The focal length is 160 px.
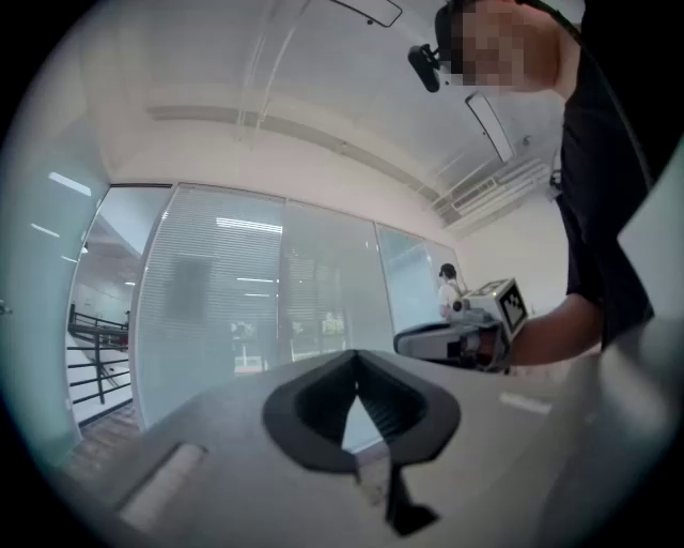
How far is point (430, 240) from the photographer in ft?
7.16

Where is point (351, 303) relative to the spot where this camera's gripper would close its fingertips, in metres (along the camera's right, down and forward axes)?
(0.031, 0.208, 1.195)

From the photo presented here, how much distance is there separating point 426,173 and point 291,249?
2.29 metres

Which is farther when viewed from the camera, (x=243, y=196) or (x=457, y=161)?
(x=457, y=161)

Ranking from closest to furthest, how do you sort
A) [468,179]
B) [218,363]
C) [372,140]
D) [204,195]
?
[218,363] < [204,195] < [372,140] < [468,179]

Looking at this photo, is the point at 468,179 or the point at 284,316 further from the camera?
the point at 468,179

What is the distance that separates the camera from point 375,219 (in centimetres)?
174.5

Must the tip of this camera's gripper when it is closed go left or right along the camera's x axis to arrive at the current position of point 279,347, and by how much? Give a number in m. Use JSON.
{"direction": "left", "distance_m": 0.450}

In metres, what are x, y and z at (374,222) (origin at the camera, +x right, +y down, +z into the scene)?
(0.313, -0.547, 1.725)

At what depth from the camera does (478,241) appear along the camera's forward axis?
2318 mm

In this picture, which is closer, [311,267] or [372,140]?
[311,267]

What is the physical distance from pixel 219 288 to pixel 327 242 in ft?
2.96

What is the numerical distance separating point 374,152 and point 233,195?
1748mm

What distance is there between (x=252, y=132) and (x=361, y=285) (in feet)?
6.76

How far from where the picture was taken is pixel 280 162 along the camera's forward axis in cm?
138.7

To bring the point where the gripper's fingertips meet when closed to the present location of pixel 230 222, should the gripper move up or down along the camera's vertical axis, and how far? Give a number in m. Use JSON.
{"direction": "up", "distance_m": 0.429}

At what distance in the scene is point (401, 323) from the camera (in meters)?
1.47

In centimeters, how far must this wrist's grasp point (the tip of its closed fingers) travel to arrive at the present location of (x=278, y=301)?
107.3

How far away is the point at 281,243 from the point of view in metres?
1.19

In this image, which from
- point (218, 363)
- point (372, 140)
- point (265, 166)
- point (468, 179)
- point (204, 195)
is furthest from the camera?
point (468, 179)

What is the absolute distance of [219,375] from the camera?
74.7cm

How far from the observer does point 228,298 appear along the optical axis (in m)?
0.92

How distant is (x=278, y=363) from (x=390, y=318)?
3.314 ft

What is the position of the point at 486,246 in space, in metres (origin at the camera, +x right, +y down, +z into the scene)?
(2.345, -0.415, 2.180)

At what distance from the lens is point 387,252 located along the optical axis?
168.0 centimetres

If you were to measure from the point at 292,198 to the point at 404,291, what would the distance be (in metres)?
1.42

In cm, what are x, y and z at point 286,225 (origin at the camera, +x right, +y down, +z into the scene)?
(-48.6, -38.0, 125.2)
